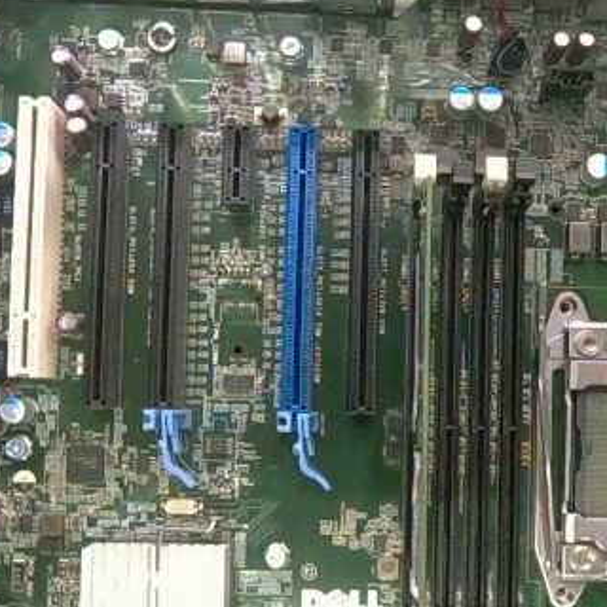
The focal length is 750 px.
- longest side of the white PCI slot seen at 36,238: 8.5 centimeters
